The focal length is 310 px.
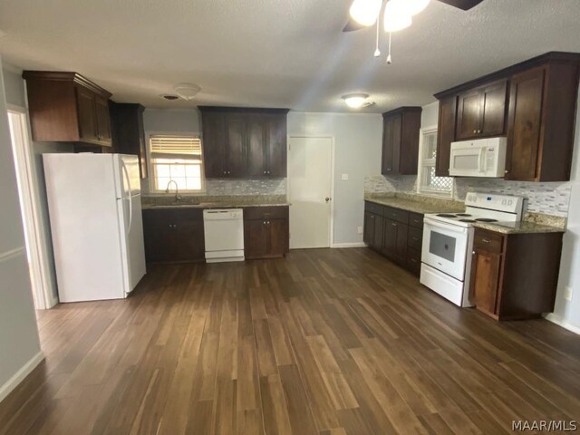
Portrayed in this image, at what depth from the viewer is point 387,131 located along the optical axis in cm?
537

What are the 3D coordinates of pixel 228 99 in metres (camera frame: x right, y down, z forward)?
(-0.83, -1.60, 4.21)

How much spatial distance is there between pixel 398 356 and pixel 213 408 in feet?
4.64

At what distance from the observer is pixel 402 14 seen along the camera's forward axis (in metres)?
1.45

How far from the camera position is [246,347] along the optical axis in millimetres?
2551

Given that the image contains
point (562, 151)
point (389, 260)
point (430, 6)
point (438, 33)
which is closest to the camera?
point (430, 6)

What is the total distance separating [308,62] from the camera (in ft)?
9.07

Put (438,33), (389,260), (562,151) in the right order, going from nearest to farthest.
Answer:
(438,33)
(562,151)
(389,260)

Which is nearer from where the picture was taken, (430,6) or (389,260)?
(430,6)

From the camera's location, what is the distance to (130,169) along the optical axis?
3.69 metres

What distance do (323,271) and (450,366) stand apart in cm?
225

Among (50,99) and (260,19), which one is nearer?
(260,19)

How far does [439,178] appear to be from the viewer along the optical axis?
183 inches

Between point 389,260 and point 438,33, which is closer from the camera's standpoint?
point 438,33

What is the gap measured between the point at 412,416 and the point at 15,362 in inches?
103

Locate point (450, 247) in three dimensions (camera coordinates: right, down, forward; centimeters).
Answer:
(174, 33, 337)

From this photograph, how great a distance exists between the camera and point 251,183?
5.33 metres

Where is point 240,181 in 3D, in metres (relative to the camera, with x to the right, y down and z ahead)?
(-0.84, -0.61, 5.29)

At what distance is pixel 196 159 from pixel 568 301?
5.02 metres

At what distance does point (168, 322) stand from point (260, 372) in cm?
122

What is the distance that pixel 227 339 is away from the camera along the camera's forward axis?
2.68 meters

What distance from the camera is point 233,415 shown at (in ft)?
6.09

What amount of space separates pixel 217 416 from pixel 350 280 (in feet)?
8.35
